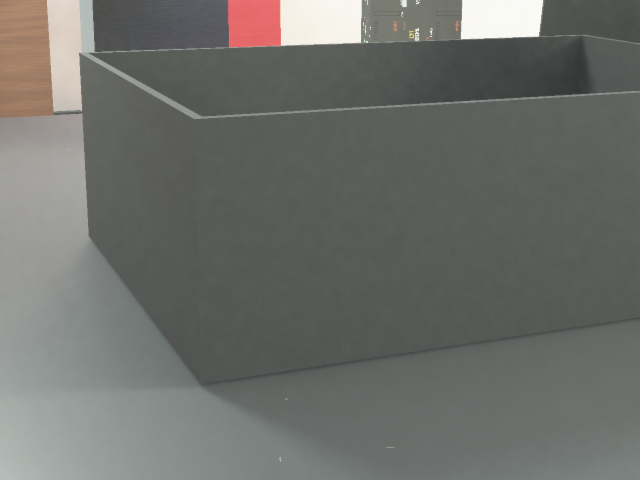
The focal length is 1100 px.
> ok so the spot at (268, 354) and the spot at (231, 40), which one is further away from the camera in this shot
(a) the spot at (268, 354) (b) the spot at (231, 40)
(b) the spot at (231, 40)
> Which sits closer to the camera, the spot at (358, 44) or the spot at (220, 319), in this frame?
(a) the spot at (220, 319) (b) the spot at (358, 44)
(a) the spot at (220, 319)
> Distance of the spot at (544, 226) from the lens?
(a) 31 in (b) 15 in (c) 10 in (d) 21 in
(d) 21 in
